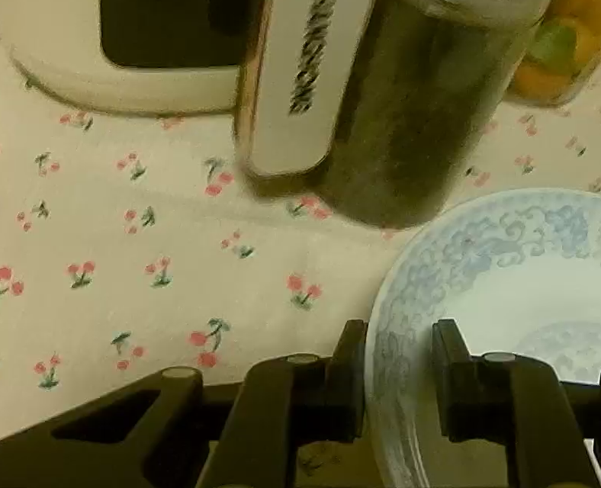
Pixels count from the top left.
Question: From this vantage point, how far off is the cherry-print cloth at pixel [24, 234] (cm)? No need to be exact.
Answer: 21

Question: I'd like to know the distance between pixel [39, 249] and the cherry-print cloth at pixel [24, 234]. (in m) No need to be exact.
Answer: 0.01

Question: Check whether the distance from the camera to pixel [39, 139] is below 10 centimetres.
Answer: No.

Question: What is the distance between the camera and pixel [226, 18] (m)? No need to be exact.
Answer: 0.22

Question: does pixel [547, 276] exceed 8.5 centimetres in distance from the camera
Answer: Yes.

